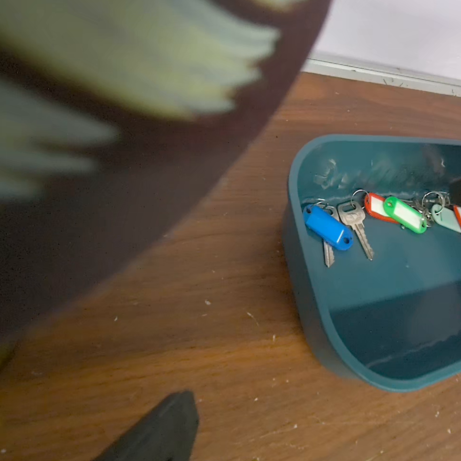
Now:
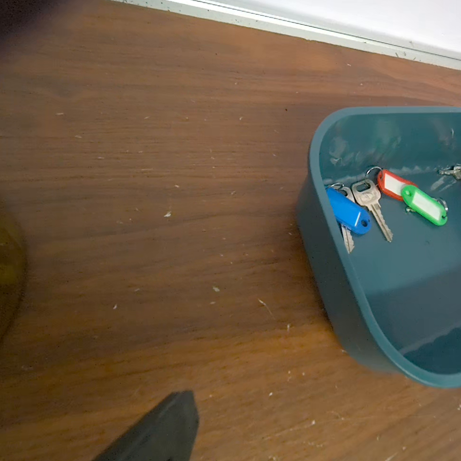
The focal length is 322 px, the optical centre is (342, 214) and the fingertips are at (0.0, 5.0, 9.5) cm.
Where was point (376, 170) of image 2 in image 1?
[363, 193]
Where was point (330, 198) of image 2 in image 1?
[314, 216]
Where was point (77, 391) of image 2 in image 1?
[80, 394]
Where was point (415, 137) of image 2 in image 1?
[401, 163]
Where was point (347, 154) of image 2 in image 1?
[333, 176]
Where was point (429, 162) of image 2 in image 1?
[416, 188]
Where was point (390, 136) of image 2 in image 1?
[375, 161]
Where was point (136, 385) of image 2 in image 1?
[133, 389]
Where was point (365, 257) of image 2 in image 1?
[344, 273]
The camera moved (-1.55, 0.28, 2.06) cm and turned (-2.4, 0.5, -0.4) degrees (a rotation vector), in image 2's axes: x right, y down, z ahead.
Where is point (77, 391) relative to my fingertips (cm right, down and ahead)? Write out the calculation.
Same point in image 1: (80, 394)
Lens distortion: small, but non-square pixels can throw off triangulation
Estimated depth ≈ 15.1 cm
Right of the camera ≈ -12.5 cm
Down from the camera ≈ 7.7 cm
From the fingertips = (right, down, depth) − fingertips = (-12.5, 7.7, 15.1) − (0.0, 5.0, 9.5) = (-12.5, 2.7, 5.6) cm
Between the fingers? no
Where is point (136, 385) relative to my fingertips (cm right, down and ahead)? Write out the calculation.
Same point in image 1: (133, 389)
Lens distortion: small
With the camera's turn undone = (133, 389) rotated by (2.4, -0.5, 0.4) degrees = (132, 371)
Disparity in y = 371 − 385 = -14 px
Pixels from centre = 371 − 214 = 157 px
Depth = (focal length × move down − pixels from centre × move ahead) ÷ disparity = (322 × 0.28 − 157 × 2.06) ÷ (-14) = (90.16 − 323.42) ÷ (-14) = -233.26 ÷ (-14) = 16.7 cm
Right of the camera ≈ -10.8 cm
Down from the camera ≈ 8.2 cm
From the fingertips = (right, down, depth) − fingertips = (-10.8, 8.2, 16.7) − (0.0, 5.0, 9.5) = (-10.8, 3.2, 7.2) cm
Between the fingers? no
